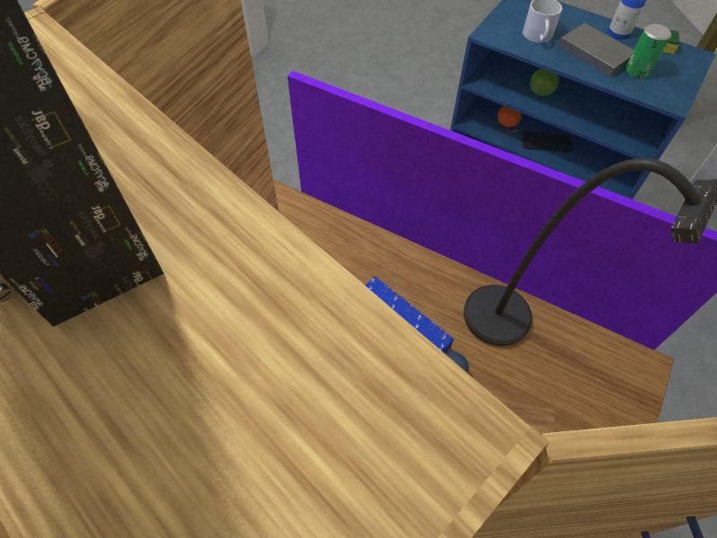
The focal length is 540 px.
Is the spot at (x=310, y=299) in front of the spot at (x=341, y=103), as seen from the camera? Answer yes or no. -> Yes
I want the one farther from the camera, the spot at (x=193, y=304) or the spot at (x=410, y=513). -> The spot at (x=193, y=304) is more distant.
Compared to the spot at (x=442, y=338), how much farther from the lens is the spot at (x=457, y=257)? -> Around 0.32 metres deeper.
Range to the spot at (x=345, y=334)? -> The spot at (x=345, y=334) sits about 0.29 metres away.
